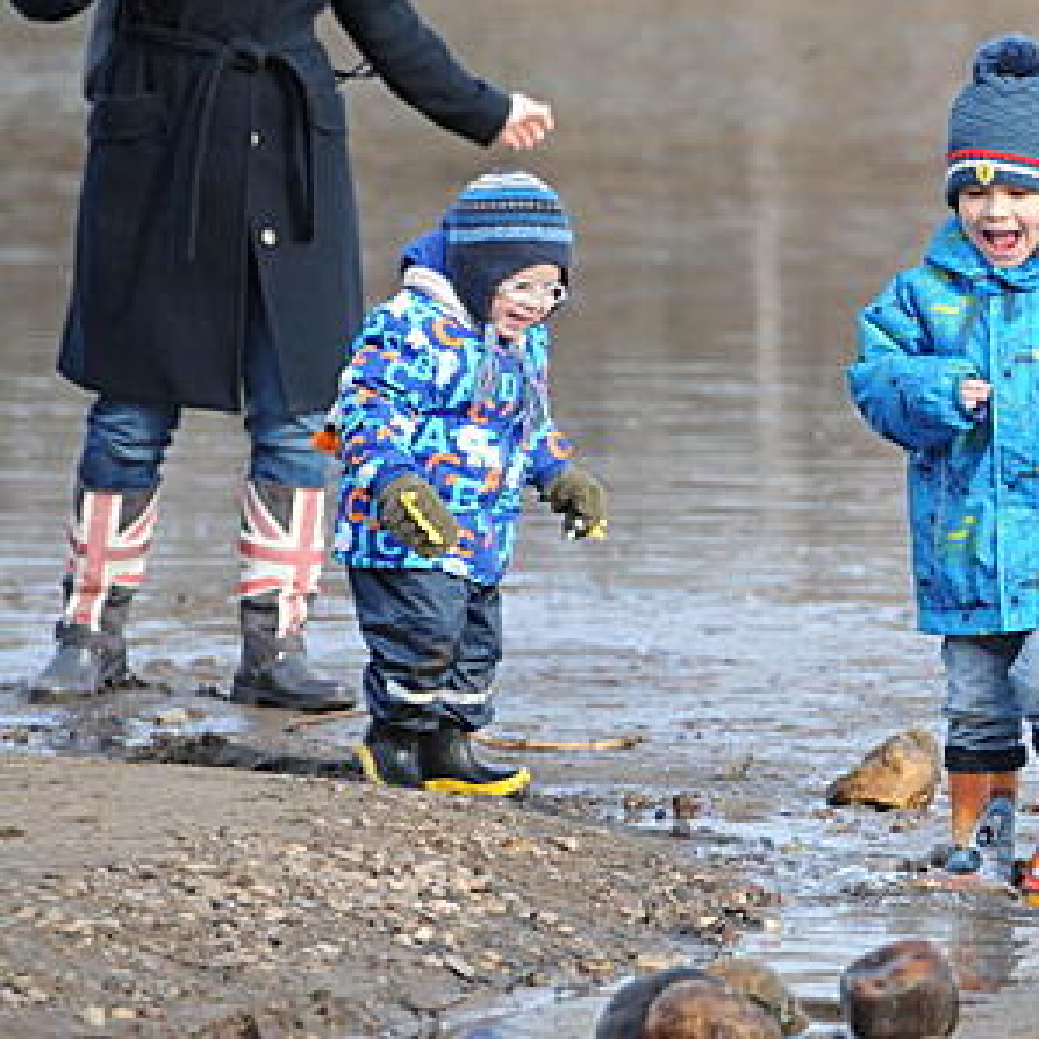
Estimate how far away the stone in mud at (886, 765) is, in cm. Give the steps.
Opposite edges: (831, 782), (941, 782)
Physical size ≈ 20.3 cm
Size in the image = 941 − 831 = 110 px
Focal length ≈ 7880 px
Depth = focal length × physical size / size in the image = 7880 × 20.3 / 110 = 1454.2 cm
